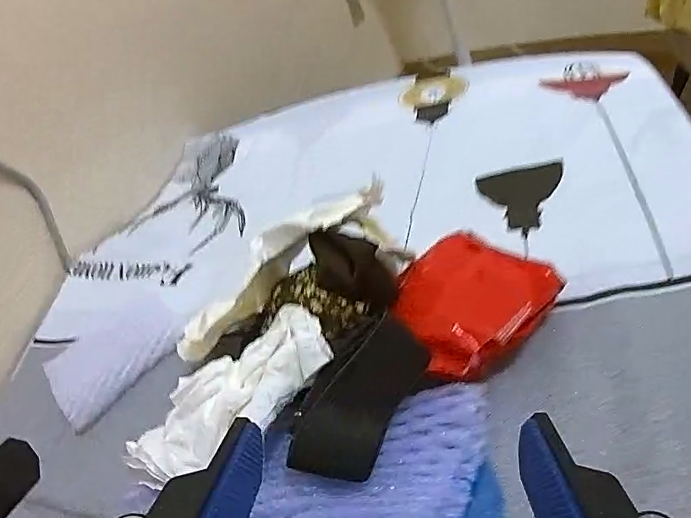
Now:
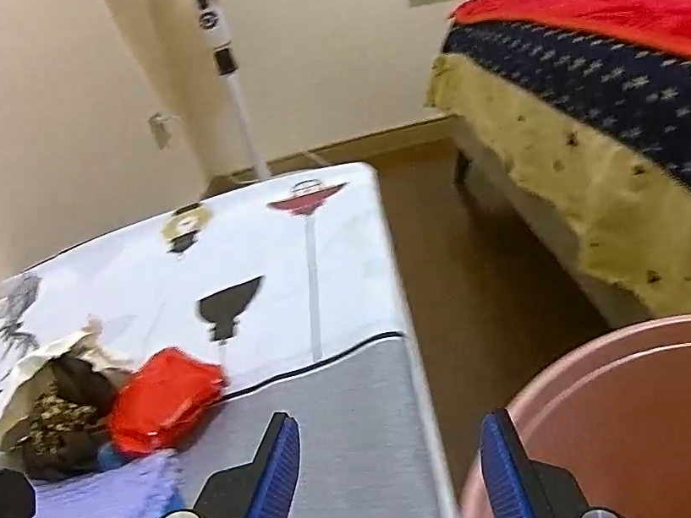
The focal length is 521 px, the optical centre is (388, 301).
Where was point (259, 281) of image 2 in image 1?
[559, 167]
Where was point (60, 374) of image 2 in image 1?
[324, 254]
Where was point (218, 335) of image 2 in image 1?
[515, 223]
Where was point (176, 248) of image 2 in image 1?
[423, 117]
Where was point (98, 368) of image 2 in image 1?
[379, 251]
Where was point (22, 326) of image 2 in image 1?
[219, 192]
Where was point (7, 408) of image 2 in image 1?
[243, 292]
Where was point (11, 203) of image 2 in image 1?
[201, 60]
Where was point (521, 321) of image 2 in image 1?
out of view
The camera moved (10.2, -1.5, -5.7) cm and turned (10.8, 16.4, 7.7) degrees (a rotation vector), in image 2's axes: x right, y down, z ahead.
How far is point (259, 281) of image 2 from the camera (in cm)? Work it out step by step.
Match in image 1: (559, 167)
Lens distortion: too large to triangulate
Depth: about 38.6 cm
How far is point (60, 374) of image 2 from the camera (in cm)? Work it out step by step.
Match in image 1: (324, 254)
Lens distortion: too large to triangulate
Depth: about 24.8 cm
